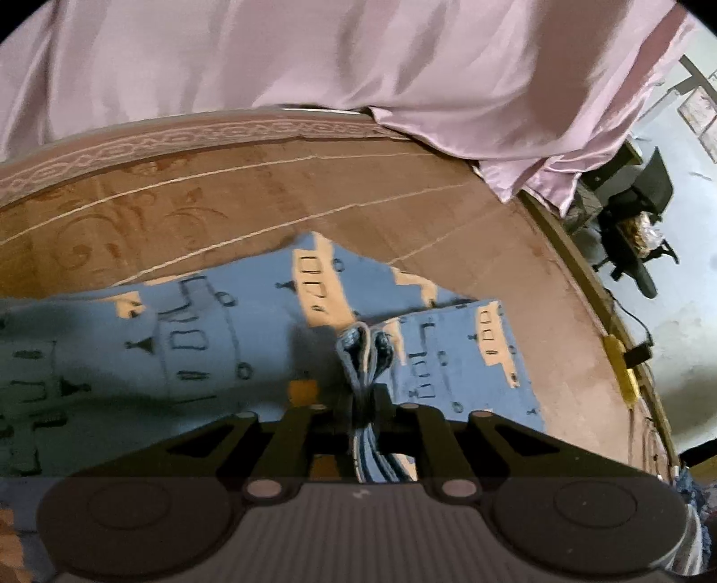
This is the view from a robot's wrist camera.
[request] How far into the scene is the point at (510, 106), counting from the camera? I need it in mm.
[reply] 401 millimetres.
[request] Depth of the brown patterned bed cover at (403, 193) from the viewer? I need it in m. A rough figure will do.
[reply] 0.35 metres.
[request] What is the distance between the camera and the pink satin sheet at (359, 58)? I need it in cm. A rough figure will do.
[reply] 30 centimetres.
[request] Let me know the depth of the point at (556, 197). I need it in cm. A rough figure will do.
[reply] 62 centimetres.
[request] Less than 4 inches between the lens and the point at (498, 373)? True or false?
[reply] False.
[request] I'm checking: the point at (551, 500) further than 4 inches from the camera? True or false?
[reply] False.
